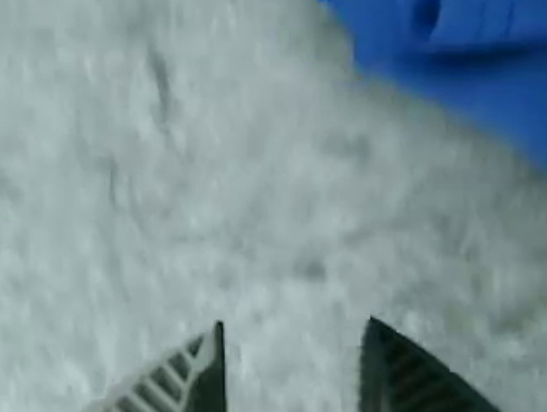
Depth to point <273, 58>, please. 21.7 cm
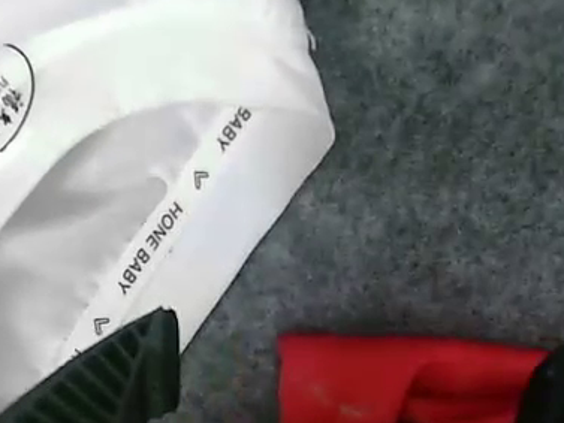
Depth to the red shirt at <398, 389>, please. 17.7 cm
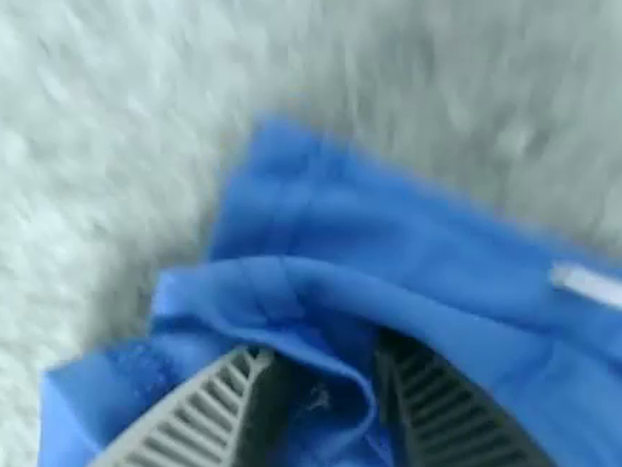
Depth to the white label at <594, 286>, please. 14.0 cm
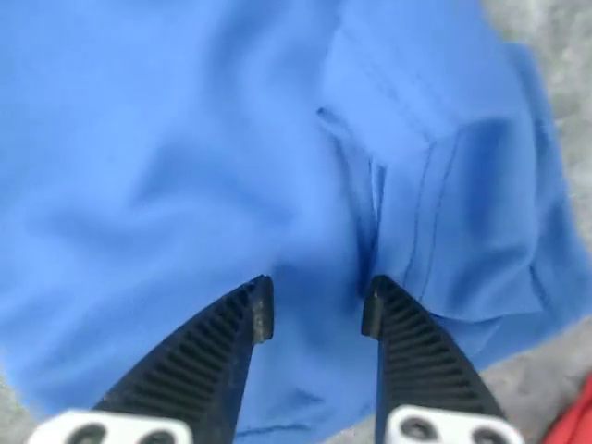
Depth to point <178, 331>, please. 10.0 cm
